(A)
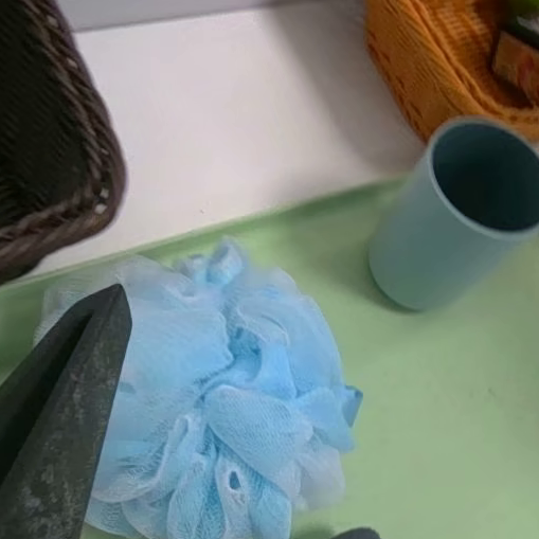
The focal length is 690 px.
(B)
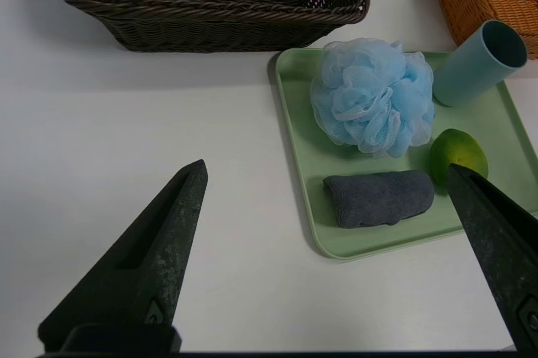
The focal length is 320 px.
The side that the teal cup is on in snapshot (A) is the right.
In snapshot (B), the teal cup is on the right.
